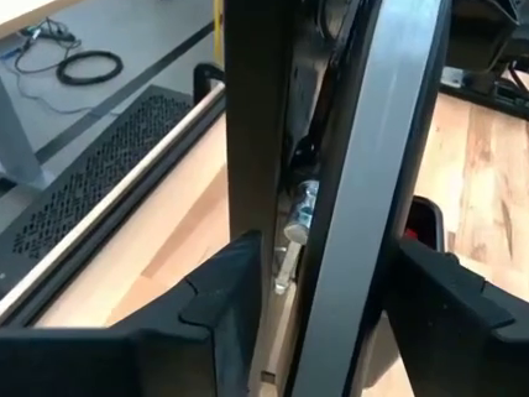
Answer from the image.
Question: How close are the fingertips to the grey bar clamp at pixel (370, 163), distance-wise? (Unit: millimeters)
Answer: 40

